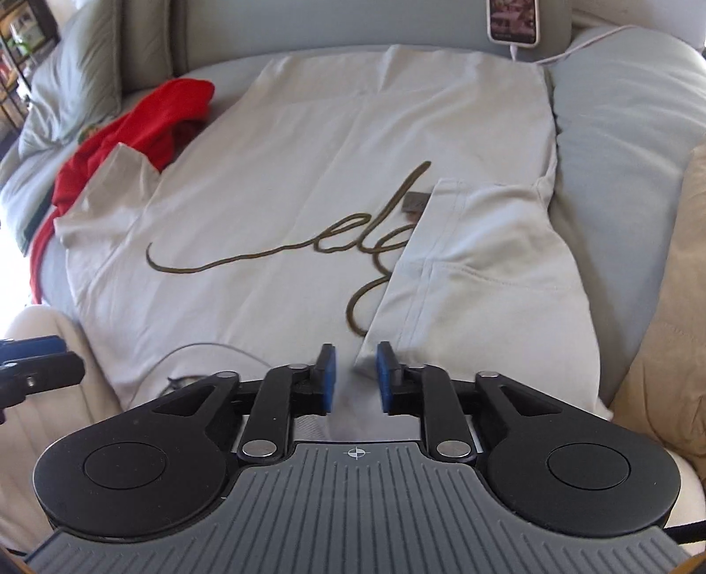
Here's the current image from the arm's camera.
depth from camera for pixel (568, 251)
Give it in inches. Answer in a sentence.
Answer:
The distance from the camera to pixel (568, 251) is 7.1 in.
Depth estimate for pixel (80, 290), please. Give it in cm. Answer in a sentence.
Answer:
The distance between the lens and pixel (80, 290) is 22.6 cm.
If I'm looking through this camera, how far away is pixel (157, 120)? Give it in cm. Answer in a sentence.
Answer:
From the lens, pixel (157, 120) is about 31.8 cm away.
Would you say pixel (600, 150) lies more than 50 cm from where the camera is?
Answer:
No.
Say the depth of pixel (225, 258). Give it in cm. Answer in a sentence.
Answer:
Looking through the camera, pixel (225, 258) is about 21.9 cm away.
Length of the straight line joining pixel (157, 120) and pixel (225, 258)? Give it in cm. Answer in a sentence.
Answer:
The actual distance between pixel (157, 120) and pixel (225, 258) is close to 26.4 cm.
